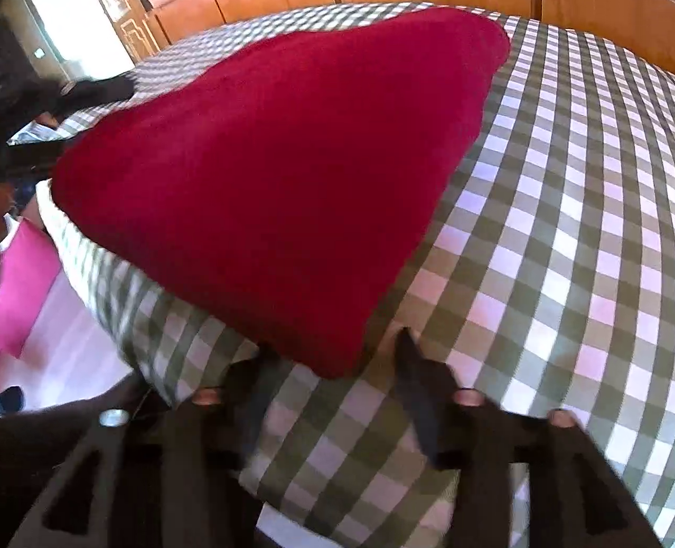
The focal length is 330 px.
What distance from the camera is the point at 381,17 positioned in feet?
1.089

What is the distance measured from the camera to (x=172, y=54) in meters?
0.521

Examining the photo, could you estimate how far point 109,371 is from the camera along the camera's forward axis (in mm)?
900

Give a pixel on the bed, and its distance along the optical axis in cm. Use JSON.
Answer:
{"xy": [599, 246], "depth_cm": 11.0}

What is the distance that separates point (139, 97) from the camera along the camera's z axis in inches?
16.16

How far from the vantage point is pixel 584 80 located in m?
0.178

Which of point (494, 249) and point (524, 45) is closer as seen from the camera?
point (494, 249)

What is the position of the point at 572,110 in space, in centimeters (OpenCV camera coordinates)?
(16.1, -10.8, 15.9)

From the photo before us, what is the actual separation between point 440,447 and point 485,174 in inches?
5.14

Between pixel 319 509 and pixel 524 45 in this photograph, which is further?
pixel 524 45

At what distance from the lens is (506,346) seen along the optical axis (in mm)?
104

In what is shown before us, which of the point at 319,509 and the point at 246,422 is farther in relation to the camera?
the point at 319,509

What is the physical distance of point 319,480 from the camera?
103 mm

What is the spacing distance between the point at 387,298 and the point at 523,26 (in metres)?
0.374

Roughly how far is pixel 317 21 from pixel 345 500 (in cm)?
53.5

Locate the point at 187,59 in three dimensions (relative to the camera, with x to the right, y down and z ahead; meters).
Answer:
(-0.275, -0.390, 0.458)

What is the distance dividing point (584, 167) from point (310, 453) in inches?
7.49

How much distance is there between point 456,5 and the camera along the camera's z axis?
1.180ft
